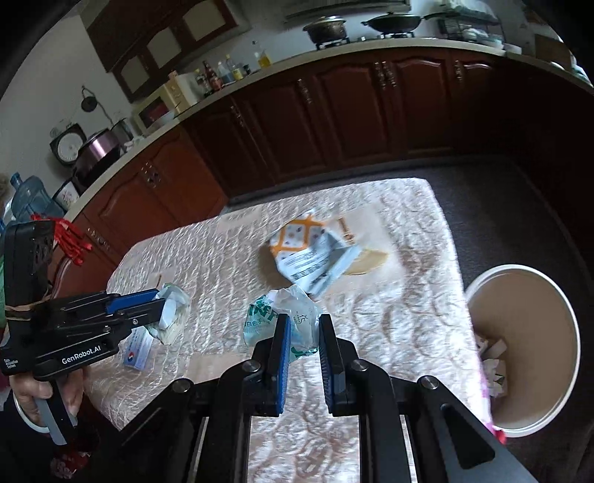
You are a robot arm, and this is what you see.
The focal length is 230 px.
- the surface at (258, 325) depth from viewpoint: 0.140 m
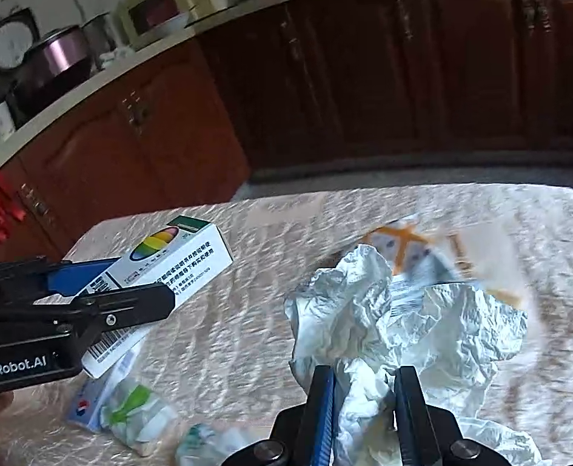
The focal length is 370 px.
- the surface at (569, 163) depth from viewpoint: 1.103 m
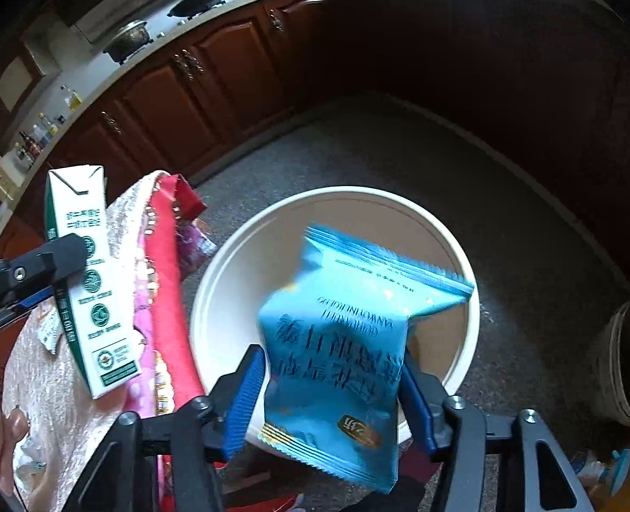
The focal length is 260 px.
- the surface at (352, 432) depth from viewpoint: 0.090 m
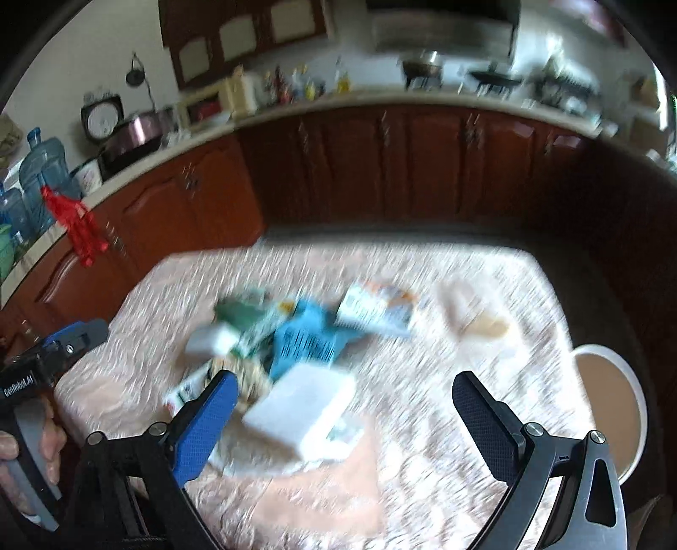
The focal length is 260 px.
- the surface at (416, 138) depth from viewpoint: 1.016 m
